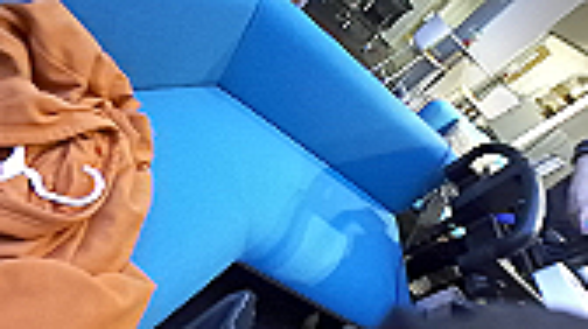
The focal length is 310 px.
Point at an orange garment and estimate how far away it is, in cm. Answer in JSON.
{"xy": [75, 285], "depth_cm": 36.7}
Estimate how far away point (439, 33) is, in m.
2.704
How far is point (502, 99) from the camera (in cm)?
287.8
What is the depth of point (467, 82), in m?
3.180
